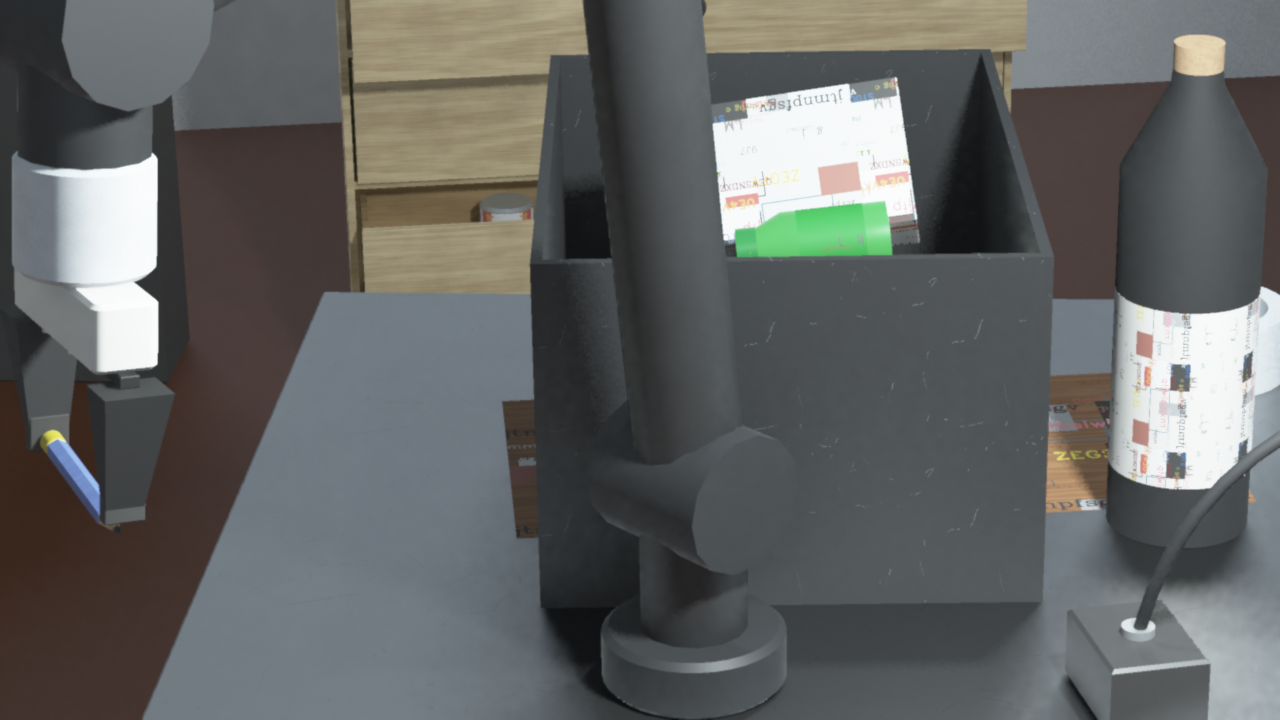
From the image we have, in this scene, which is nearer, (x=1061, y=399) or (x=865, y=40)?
(x=1061, y=399)

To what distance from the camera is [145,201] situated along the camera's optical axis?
153.0cm

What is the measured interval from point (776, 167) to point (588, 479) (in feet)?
1.13

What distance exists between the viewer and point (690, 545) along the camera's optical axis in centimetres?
182.8

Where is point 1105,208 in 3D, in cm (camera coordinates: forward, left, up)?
(484.5, -67.3, 21.9)

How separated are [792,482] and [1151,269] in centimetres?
29.0

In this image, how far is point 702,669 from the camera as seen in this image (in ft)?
6.10

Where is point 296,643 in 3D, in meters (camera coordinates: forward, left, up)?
(1.968, 0.202, -0.166)

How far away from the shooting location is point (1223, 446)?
6.706 feet

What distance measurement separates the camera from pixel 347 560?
2.07 metres

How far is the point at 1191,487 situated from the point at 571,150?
51.4cm

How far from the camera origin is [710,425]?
1.83m

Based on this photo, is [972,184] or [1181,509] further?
[972,184]

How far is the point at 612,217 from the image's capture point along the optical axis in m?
1.78

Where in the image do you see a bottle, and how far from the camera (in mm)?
(820,232), 2079 mm

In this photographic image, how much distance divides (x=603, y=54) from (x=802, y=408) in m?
0.31

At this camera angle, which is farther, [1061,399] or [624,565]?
[1061,399]

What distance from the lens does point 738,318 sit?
6.342ft
